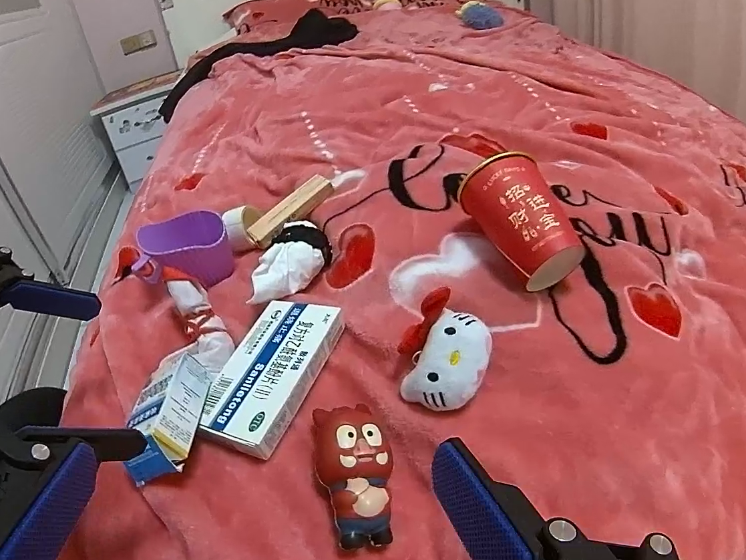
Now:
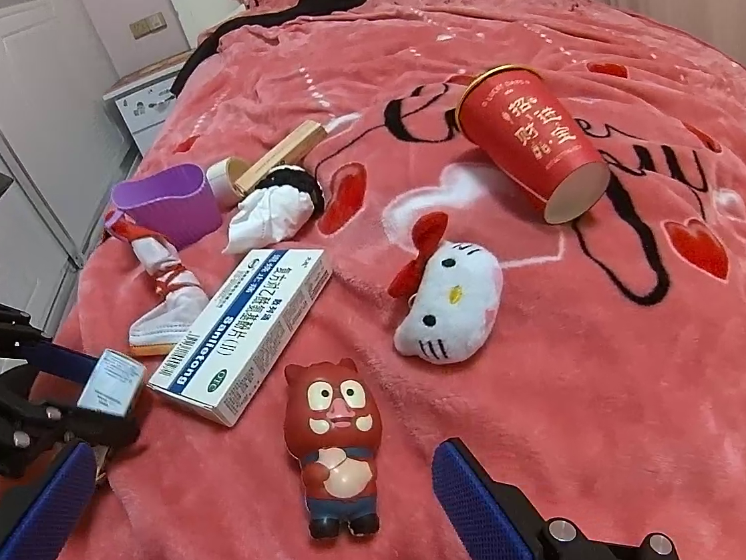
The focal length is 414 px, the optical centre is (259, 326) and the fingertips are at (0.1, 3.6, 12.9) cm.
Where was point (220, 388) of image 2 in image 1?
[260, 428]
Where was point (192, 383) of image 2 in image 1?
[232, 422]
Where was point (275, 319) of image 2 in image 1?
[303, 369]
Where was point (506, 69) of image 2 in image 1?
[506, 155]
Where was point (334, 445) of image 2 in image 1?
[359, 476]
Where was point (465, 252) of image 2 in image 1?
[464, 322]
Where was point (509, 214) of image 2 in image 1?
[497, 283]
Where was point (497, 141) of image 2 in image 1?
[492, 220]
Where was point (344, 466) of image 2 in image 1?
[368, 492]
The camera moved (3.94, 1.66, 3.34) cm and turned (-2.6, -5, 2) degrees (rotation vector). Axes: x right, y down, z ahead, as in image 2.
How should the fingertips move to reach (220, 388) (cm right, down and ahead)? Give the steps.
Same point in image 1: (260, 428)
Lens distortion: small
With the camera's turn undone = (260, 428) rotated by (2.6, 5, -2) degrees = (299, 408)
Parallax in x = 299 − 220 = 79 px
Pixels from centre = 299 − 259 = 40 px
Depth = (focal length × move right − pixels from centre × move ahead) / parallax = (414 × 3.94 − 40 × 3.34) / 79 = (1631.16 − 133.6) / 79 = 1497.56 / 79 = 19.0 cm
Right of the camera = (x − centre x) × depth / focal length = (220 − 259) × 19.0 / 414 = -1.8 cm
Down from the camera = (y − centre y) × depth / focal length = (388 − 326) × 19.0 / 414 = 2.8 cm
Offset = (right, down, depth) − fingertips = (-1.8, 2.8, 19.0) − (0.1, 3.6, 12.9) = (-1.9, -0.8, 6.1) cm
If I closed now, would that point be between the fingertips? no
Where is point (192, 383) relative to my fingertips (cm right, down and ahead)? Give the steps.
Same point in image 1: (232, 422)
Lens distortion: small
With the camera's turn undone = (232, 422) rotated by (2.6, 5, -2) degrees = (271, 403)
Parallax in x = 271 − 192 = 79 px
Pixels from centre = 271 − 259 = 12 px
Depth = (focal length × move right − pixels from centre × move ahead) / parallax = (414 × 3.94 − 12 × 3.34) / 79 = (1631.16 − 40.08) / 79 = 1591.08 / 79 = 20.1 cm
Right of the camera = (x − centre x) × depth / focal length = (192 − 259) × 20.1 / 414 = -3.3 cm
Down from the camera = (y − centre y) × depth / focal length = (383 − 326) × 20.1 / 414 = 2.8 cm
Offset = (right, down, depth) − fingertips = (-3.3, 2.8, 20.1) − (0.1, 3.6, 12.9) = (-3.4, -0.8, 7.2) cm
If I closed now, would that point be between the fingertips? no
